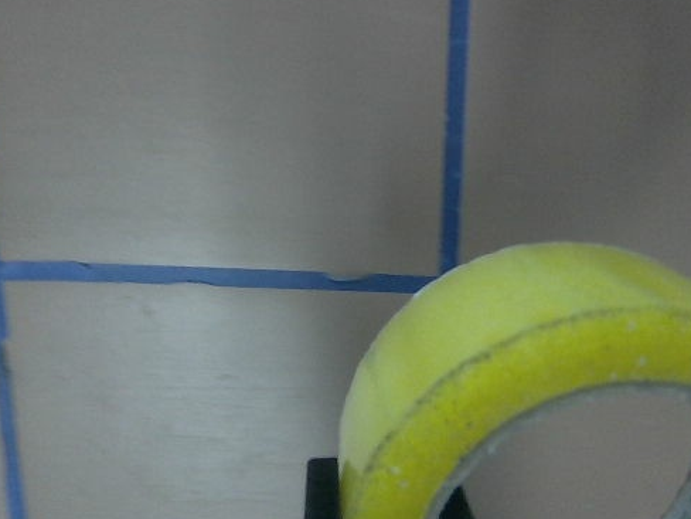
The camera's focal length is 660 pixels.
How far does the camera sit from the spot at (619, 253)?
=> The spot at (619, 253) sits about 6.6 in away.
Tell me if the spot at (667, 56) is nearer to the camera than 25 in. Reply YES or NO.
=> YES.
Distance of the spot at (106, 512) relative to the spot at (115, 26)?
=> My estimate is 10.2 in.
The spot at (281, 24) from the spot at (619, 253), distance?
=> That's roughly 8.3 in.
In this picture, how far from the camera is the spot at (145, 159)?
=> It's 12.9 in away.
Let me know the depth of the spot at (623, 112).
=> I'd say 12.9 in.
